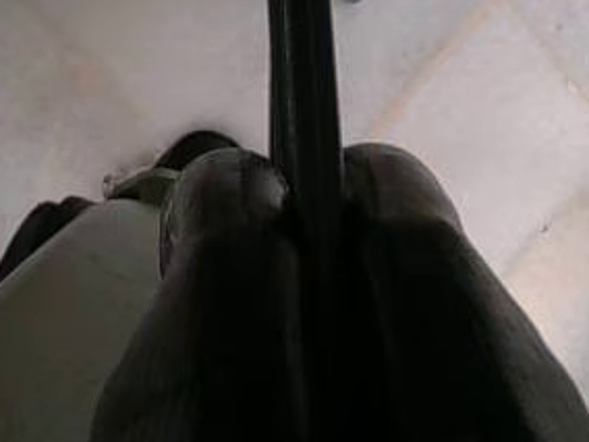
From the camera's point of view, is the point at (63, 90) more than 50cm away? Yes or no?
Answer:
yes
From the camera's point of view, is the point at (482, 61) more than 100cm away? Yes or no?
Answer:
no
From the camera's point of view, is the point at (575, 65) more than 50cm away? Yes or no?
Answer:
yes
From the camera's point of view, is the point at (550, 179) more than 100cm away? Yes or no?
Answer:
no
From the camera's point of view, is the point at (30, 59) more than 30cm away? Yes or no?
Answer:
yes
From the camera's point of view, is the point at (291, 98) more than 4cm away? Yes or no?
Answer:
yes
